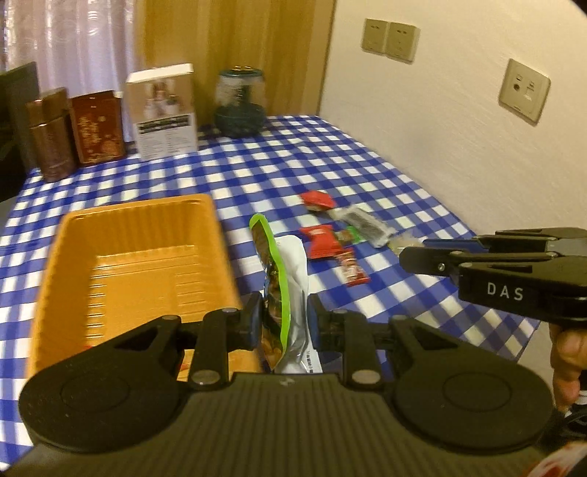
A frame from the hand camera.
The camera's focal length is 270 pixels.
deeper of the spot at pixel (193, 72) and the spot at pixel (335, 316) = The spot at pixel (193, 72)
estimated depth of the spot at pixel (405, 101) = 20.3 inches
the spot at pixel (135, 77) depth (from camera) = 16.7 inches
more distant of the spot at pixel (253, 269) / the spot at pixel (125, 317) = The spot at pixel (253, 269)
